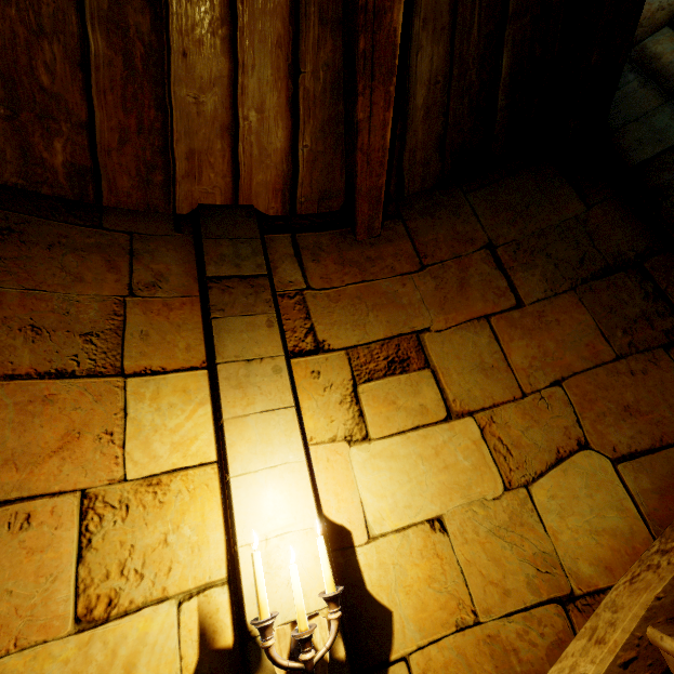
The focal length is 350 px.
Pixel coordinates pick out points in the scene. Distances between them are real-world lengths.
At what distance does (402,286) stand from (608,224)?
5.64 feet

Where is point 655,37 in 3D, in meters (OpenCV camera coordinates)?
(2.76, -2.59, 2.98)

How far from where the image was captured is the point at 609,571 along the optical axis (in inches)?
82.3

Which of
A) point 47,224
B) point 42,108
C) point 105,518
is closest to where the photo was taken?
point 105,518

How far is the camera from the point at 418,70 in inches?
95.8

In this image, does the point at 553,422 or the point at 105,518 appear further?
the point at 553,422

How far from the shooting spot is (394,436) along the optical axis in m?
2.48

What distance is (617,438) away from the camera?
91.9 inches

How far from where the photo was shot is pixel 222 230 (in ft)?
9.47

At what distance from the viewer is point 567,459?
7.72 ft

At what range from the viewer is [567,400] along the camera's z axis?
2490mm

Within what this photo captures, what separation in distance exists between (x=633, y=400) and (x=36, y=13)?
4158 mm

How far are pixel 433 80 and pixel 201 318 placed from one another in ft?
7.97

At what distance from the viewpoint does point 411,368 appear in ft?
8.92

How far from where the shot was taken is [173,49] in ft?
6.59

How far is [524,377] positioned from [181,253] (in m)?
2.86

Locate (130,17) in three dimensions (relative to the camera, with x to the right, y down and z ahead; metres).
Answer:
(-1.09, -1.68, 1.85)

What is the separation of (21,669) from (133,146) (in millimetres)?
2893

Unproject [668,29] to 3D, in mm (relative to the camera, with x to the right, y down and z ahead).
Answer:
(2825, -2618, 2939)

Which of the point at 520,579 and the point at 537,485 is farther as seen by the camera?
the point at 537,485

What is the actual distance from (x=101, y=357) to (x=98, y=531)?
1006 mm

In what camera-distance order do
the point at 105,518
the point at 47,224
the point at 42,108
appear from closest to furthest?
the point at 105,518 < the point at 42,108 < the point at 47,224

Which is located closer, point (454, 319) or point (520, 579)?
point (520, 579)
